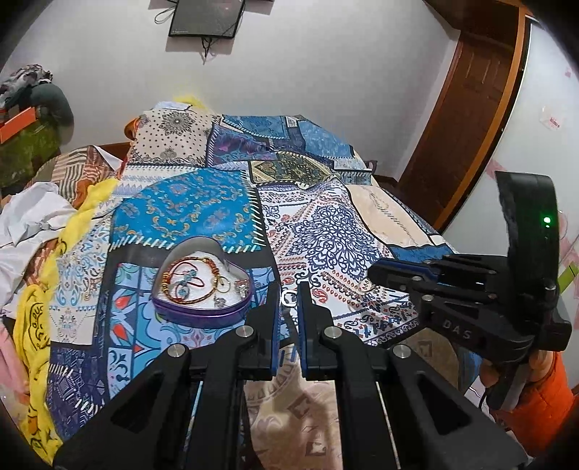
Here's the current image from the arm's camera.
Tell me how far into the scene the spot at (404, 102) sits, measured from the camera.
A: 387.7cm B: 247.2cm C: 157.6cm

C

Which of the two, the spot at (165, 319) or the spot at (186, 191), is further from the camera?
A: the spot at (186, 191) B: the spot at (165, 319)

A

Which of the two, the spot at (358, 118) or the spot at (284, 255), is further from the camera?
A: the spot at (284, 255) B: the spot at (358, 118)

B

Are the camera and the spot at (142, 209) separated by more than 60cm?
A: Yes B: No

B

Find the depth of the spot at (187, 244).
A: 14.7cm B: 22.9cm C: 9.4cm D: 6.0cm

B

